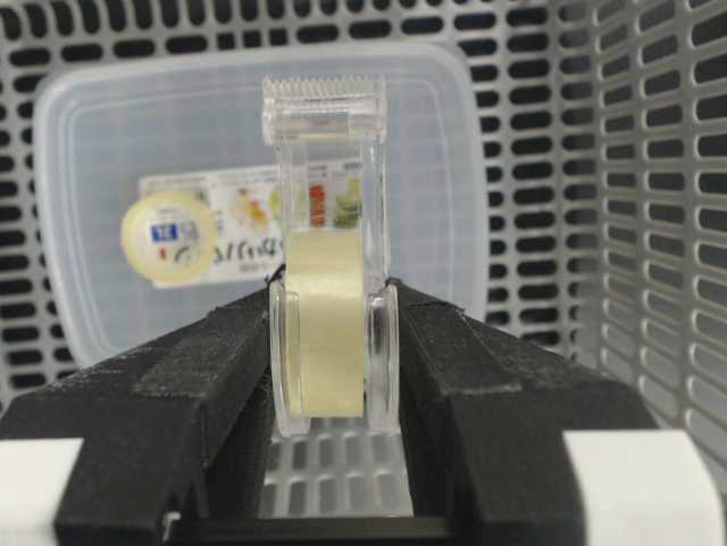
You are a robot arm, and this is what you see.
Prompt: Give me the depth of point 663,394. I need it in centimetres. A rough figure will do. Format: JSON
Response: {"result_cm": 37}

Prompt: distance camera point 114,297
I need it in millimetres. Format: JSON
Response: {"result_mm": 356}

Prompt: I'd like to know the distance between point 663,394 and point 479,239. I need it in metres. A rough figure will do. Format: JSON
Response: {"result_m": 0.13}

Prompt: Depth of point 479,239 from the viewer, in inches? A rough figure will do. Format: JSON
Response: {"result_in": 14}

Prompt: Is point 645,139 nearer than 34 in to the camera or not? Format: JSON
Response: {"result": true}

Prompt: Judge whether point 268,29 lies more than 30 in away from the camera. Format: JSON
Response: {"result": false}

